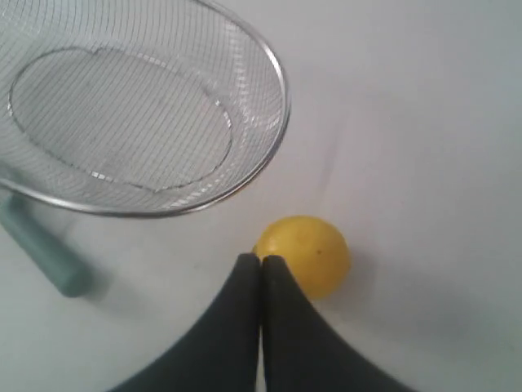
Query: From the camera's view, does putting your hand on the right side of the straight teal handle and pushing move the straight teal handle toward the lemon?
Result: no
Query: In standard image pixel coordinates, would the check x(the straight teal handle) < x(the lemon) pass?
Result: yes
